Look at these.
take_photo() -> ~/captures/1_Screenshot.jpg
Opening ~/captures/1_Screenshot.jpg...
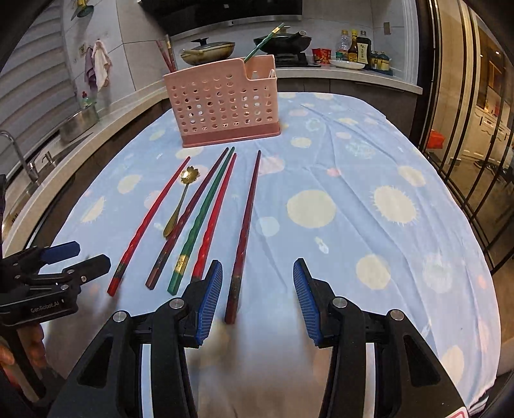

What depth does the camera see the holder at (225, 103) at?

282 millimetres

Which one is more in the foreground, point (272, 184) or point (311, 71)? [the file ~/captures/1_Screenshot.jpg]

point (272, 184)

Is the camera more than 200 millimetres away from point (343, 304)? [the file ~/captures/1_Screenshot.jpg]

no

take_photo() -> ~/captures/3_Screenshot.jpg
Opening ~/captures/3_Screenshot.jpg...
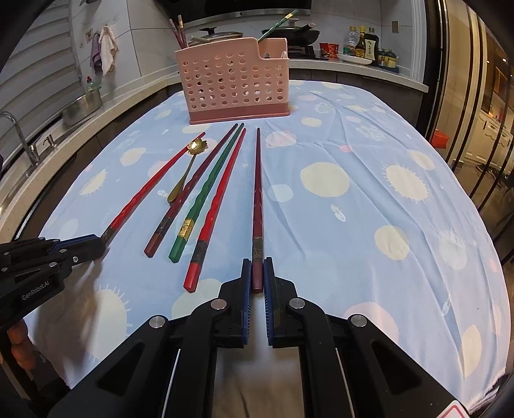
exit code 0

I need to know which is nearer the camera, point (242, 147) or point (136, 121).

point (242, 147)

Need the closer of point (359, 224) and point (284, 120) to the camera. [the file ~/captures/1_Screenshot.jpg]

point (359, 224)

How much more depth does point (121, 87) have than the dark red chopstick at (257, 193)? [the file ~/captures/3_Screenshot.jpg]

531 millimetres

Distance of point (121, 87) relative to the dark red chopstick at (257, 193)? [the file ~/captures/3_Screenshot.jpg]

1128 millimetres

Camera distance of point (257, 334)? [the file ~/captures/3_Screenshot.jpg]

104 millimetres

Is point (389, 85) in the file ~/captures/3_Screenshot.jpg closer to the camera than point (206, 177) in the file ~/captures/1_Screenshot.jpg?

no

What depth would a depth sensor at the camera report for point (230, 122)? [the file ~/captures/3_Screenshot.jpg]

308 millimetres

